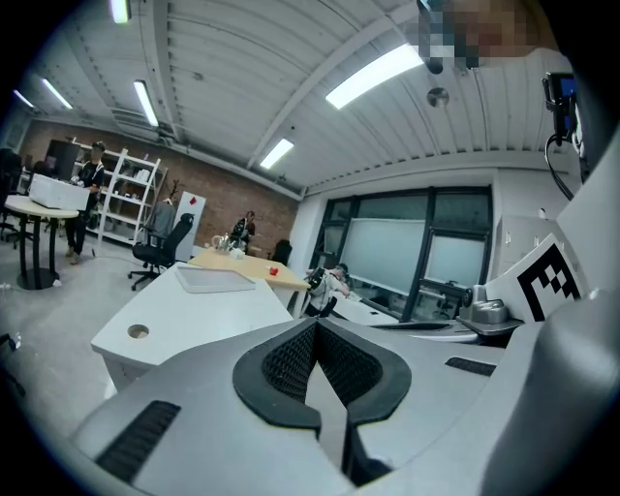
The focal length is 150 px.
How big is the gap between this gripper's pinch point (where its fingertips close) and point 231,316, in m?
0.495

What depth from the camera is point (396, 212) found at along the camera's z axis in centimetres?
250.9

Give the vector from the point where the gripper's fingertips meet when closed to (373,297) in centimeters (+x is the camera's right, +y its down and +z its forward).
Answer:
(104.8, 86.8, 233.2)

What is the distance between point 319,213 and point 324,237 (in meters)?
0.663

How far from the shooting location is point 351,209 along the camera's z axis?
3.233 m

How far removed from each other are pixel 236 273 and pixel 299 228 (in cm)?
349.3

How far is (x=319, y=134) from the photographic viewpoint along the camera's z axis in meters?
1.995

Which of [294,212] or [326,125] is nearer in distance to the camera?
[326,125]

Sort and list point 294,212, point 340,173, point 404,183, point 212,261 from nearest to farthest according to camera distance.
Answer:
1. point 212,261
2. point 404,183
3. point 340,173
4. point 294,212

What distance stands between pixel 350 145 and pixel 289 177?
2244mm

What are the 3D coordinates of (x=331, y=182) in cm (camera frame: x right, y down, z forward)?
(42.4, -155.9, 339.3)

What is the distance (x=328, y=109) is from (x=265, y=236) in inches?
137.63

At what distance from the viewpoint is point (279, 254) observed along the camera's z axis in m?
4.237

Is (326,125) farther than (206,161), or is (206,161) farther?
(206,161)

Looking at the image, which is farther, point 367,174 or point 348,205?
point 348,205

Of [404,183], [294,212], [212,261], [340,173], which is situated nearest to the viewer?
[212,261]

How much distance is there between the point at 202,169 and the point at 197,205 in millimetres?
1188

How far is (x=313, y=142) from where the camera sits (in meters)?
2.240

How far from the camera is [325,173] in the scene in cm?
321.4

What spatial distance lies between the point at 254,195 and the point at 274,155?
1.816m

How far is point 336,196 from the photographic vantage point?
11.984 feet

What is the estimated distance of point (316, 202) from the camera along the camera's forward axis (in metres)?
3.927

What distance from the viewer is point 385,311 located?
2.158 m

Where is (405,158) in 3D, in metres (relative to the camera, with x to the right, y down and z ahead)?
(1.454, -1.412, 1.918)

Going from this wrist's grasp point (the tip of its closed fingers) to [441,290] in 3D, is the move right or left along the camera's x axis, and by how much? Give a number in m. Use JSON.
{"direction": "right", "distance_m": 1.726}

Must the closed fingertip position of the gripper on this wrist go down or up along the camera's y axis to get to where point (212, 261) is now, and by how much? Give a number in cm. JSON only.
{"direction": "down", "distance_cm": 6.6}

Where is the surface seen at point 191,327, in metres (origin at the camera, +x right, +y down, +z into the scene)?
(-0.345, 0.229, 0.308)
